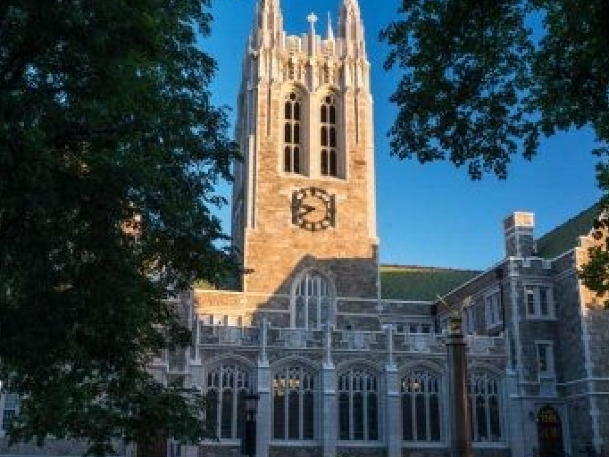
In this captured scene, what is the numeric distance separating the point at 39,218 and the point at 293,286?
3467cm

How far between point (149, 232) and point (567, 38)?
800 cm

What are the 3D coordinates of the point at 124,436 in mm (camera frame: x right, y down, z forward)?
(-3774, 4353, 16186)

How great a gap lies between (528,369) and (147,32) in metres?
34.8

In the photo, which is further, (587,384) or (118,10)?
(587,384)

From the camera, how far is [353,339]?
133ft

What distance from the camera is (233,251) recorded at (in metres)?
16.4

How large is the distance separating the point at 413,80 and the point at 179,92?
5.23 meters

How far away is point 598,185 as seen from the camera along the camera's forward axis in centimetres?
1992

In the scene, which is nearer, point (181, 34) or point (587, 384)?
point (181, 34)

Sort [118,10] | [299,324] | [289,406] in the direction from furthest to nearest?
1. [299,324]
2. [289,406]
3. [118,10]

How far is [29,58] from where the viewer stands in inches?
536

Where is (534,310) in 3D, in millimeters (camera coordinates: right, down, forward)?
(12891, 4595, 43329)

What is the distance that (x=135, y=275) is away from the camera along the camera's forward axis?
1373 cm

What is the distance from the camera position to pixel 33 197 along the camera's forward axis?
11561 millimetres

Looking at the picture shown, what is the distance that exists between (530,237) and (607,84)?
3617 centimetres

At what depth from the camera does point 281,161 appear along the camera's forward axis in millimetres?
50735

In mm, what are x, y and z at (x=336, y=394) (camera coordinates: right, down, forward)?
(1652, 8450, 39404)

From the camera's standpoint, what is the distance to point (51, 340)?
43.5 ft

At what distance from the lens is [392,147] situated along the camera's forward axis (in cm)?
1329

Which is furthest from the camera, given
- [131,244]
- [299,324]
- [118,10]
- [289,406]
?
[299,324]

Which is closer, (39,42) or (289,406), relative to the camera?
(39,42)

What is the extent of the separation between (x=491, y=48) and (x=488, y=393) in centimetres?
3238
